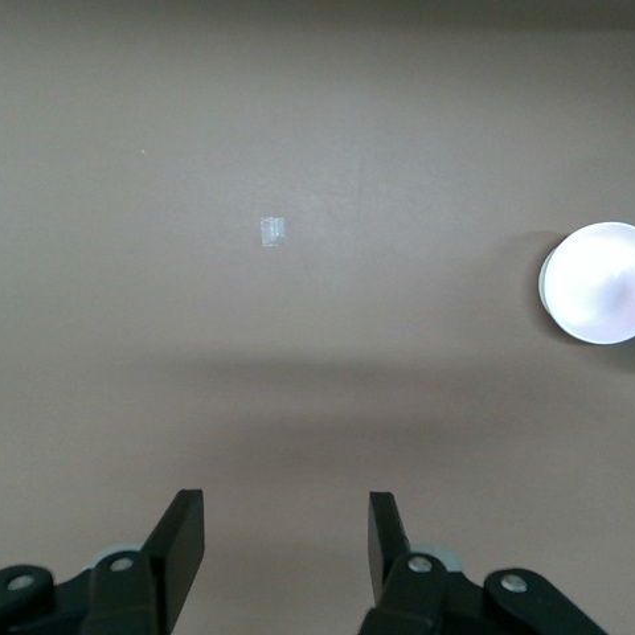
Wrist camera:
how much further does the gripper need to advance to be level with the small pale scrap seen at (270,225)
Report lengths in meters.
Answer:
0.395 meters
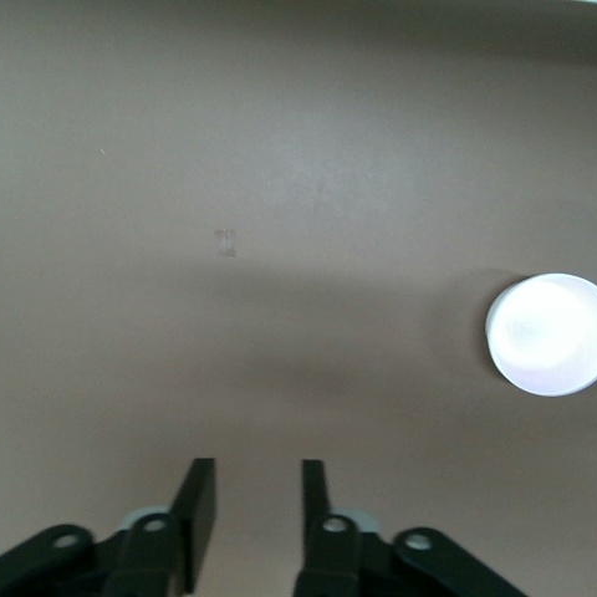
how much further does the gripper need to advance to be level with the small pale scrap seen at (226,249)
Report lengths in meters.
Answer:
0.359 meters
